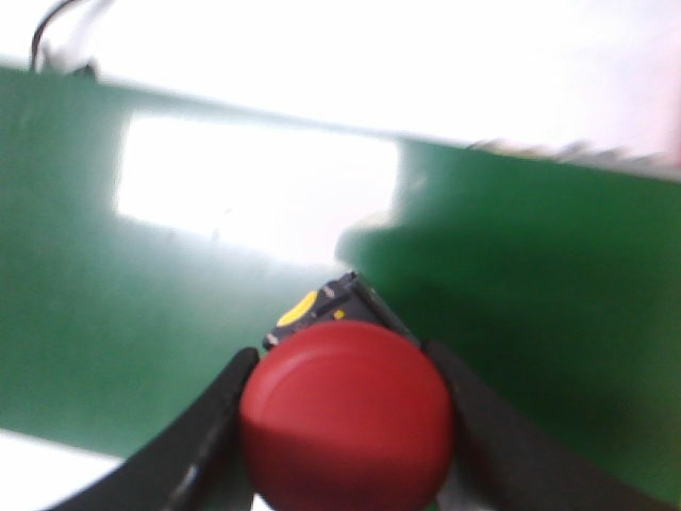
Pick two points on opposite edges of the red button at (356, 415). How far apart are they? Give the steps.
Real span ~ 3.5 cm
Endpoints: (239, 415), (452, 415)
Span in the image = 452 - 239 = 213 px
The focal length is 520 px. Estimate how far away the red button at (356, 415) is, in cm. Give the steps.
Depth = focal length * real span / span in the image = 520 * 3.5 / 213 = 8.5 cm
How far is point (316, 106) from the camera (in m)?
0.282
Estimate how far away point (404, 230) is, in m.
0.206
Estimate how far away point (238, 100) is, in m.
0.285
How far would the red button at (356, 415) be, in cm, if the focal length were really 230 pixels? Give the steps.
Depth = focal length * real span / span in the image = 230 * 3.5 / 213 = 3.8 cm
